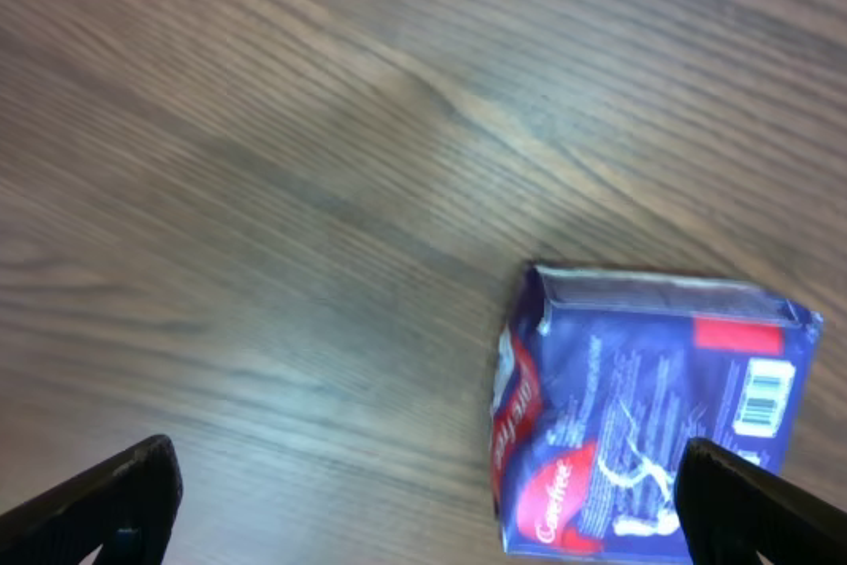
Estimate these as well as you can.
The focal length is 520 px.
### With fingertips that can travel 13 cm in a straight line, would the gripper fail to reach the barcode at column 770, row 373? Answer yes or no.
yes

### Seen in this image, does the gripper lie right or left of the package?
left

